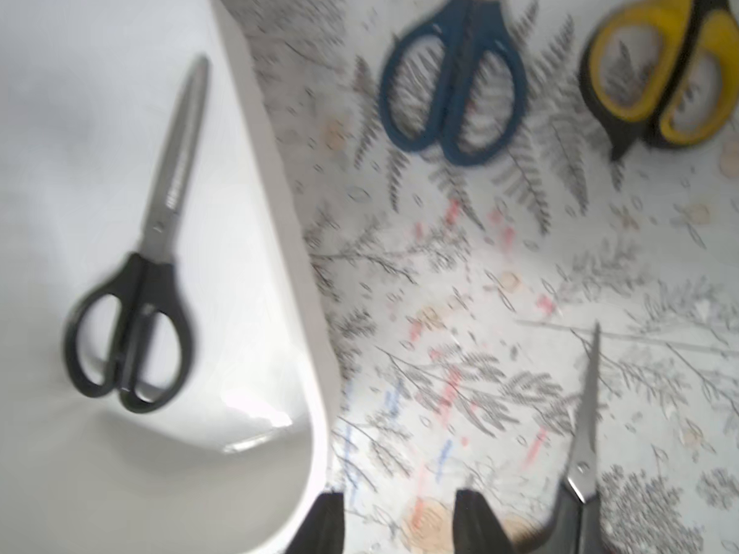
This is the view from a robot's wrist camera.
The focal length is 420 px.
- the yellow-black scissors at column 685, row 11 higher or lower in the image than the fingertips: higher
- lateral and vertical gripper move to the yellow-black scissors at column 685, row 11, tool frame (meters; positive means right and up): +0.119, +0.103
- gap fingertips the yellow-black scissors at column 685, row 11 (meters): 0.211
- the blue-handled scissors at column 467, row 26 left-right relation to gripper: right
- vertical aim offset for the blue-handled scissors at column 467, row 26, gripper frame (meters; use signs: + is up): +0.099
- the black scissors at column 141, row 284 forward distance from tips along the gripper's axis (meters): 0.127
